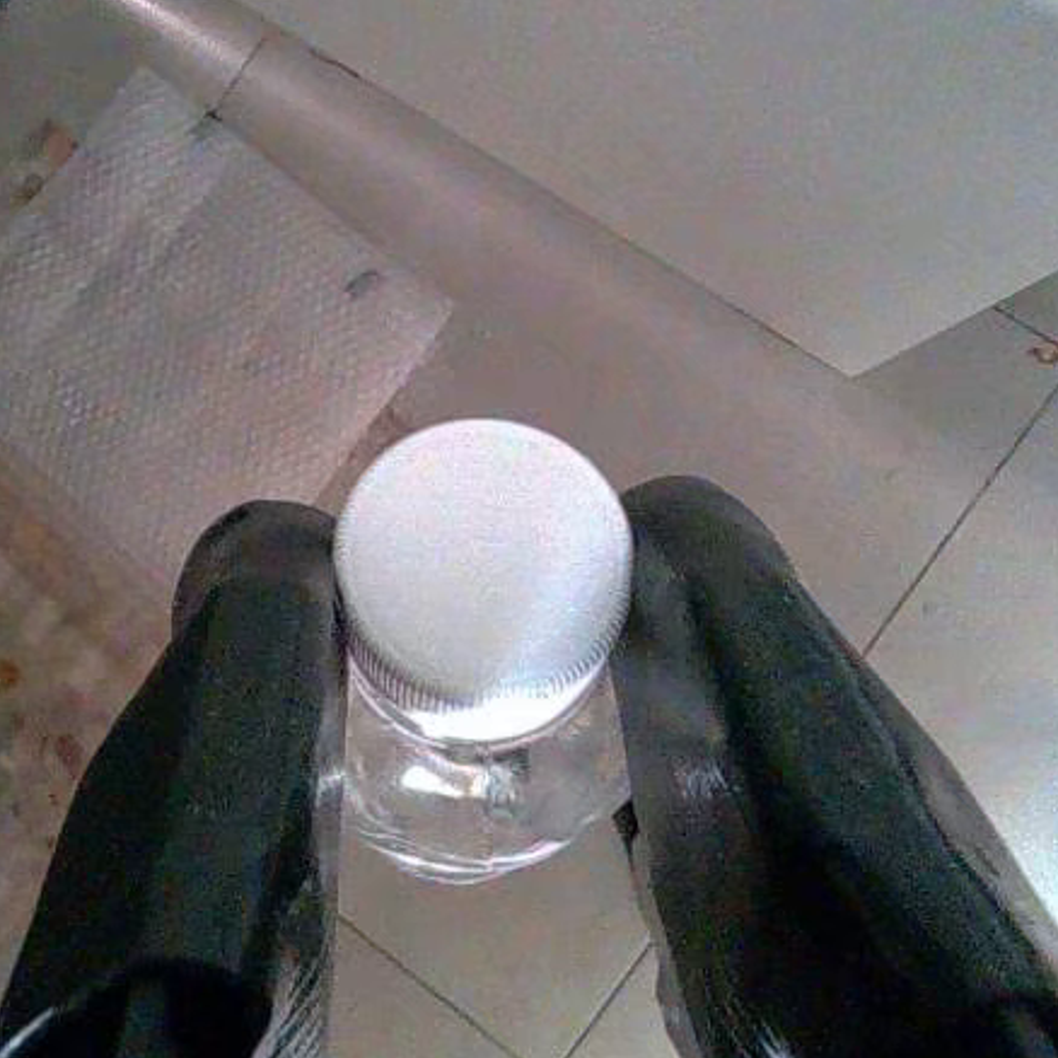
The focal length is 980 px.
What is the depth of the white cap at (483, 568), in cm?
8.9
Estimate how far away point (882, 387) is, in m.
0.639
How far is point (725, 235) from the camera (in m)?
0.579
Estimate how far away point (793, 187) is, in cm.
48.4
